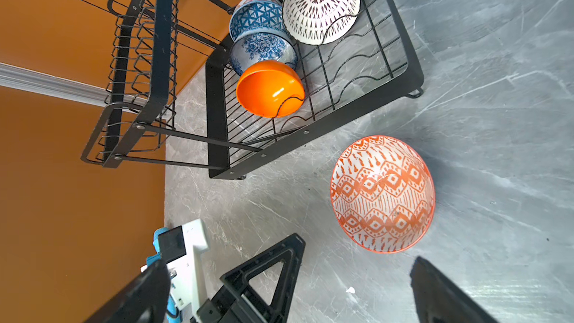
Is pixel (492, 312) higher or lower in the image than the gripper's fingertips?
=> Lower
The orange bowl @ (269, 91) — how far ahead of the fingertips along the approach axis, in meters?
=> Roughly 0.348 m
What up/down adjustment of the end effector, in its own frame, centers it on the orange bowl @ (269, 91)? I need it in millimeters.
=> 44 mm down
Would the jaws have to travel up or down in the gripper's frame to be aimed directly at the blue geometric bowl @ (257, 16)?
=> Up
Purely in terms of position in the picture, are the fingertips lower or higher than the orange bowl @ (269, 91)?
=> Lower
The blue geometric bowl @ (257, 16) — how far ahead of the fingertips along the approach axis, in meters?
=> Roughly 0.392 m
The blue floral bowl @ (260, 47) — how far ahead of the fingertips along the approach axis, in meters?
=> Roughly 0.365 m
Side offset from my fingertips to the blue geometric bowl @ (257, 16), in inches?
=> 1.9 in to the left
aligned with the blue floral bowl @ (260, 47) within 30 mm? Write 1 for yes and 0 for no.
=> 0
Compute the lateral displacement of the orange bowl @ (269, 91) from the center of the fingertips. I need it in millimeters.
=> 29 mm to the left
